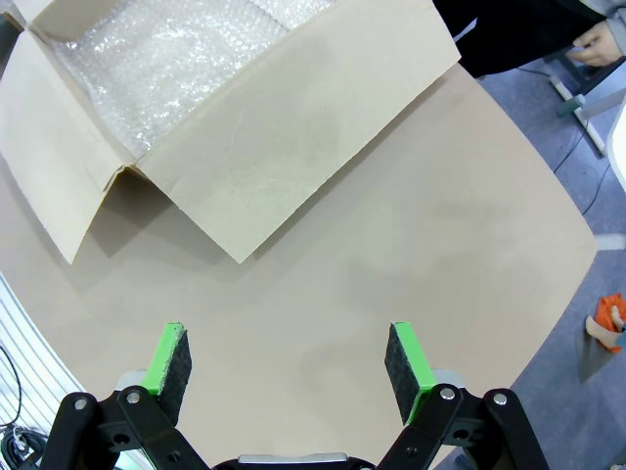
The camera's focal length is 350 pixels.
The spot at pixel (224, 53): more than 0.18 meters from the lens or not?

yes

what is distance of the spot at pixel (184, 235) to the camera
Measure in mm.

348 millimeters

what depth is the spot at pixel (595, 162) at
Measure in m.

1.382 meters

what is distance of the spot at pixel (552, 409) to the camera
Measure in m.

1.276 meters

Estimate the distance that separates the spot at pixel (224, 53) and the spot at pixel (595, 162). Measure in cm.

187.7 centimeters

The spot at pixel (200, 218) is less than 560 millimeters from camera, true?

yes

